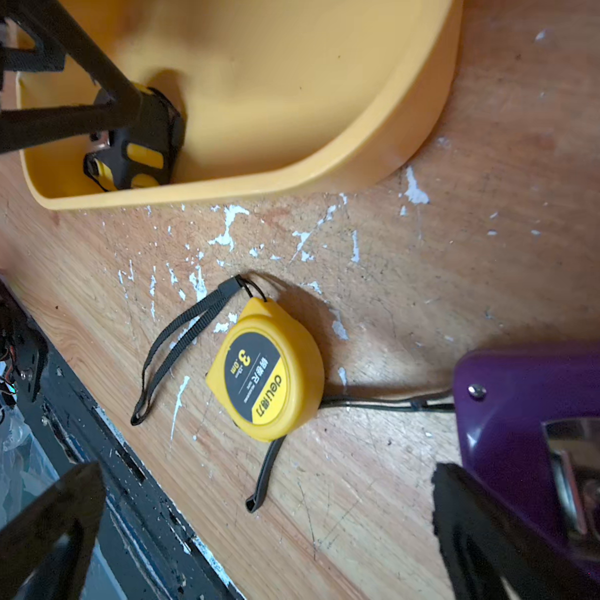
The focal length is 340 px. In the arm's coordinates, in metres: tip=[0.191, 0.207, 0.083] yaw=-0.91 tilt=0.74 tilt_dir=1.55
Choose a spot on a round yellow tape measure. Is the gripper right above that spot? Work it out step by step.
Round yellow tape measure: at (264, 378)
Spot straight below the gripper: (364, 409)
Error right in the picture ≈ -0.039 m
Error up in the picture ≈ 0.012 m
Picture right, in the arm's axes = (cos(yaw), sin(yaw)) = (cos(-0.91), sin(-0.91)) = (0.614, -0.790)
Picture up, in the arm's axes = (-sin(yaw), cos(yaw)) = (0.790, 0.614)
Move = error right × picture right + error up × picture up = -0.039 × (0.614, -0.790) + 0.012 × (0.790, 0.614) = (-0.014, 0.038) m
New position = tip + move = (0.191, 0.207) + (-0.014, 0.038) = (0.177, 0.245) m
Length of the move = √((-0.014)² + 0.038²) = 0.040 m
Lined up (within 0.02 m)? 0.040 ≥ 0.02, so no
